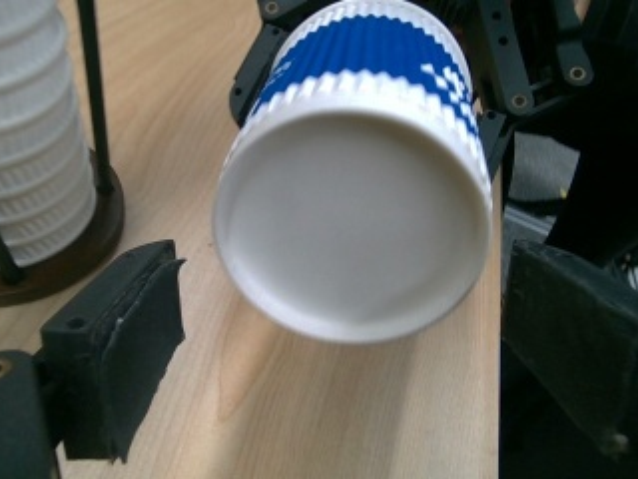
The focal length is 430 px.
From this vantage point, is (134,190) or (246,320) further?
(134,190)

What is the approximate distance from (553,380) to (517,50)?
11.8 cm

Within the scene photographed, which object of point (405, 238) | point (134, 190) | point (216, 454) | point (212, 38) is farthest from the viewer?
point (212, 38)

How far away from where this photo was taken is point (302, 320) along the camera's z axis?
3.79 inches

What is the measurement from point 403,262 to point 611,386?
3.9 cm

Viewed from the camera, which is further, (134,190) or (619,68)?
(619,68)

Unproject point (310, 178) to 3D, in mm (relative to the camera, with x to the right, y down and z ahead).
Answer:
(-2, -11, 81)

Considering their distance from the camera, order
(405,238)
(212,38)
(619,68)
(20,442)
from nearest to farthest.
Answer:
(20,442) < (405,238) < (619,68) < (212,38)

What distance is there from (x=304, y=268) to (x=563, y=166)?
1.790 m

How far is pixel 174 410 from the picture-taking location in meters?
0.182

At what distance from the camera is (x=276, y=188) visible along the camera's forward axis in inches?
3.24

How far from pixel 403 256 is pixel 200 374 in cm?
14.1

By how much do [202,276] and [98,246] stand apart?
53mm

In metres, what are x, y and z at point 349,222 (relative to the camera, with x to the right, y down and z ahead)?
(0.006, -0.003, 0.085)

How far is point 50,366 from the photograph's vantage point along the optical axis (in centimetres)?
6.2

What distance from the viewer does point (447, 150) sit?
2.98 inches

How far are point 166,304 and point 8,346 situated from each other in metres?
0.141

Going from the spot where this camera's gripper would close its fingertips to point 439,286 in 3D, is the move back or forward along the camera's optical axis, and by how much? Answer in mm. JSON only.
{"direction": "back", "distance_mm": 24}

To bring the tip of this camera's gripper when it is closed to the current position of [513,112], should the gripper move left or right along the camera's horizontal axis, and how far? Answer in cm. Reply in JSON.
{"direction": "right", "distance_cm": 6.1}

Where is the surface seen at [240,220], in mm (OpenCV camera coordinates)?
(-16, -4, 86)

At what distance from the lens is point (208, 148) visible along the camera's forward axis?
0.941 ft

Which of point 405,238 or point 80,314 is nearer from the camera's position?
point 80,314

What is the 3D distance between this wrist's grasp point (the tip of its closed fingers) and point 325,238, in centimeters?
2.8

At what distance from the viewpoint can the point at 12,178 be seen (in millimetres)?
154

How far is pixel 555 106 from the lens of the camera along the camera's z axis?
156 mm

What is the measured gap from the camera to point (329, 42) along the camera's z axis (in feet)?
0.308

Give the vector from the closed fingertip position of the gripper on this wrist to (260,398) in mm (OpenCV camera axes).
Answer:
(-30, 65, 82)
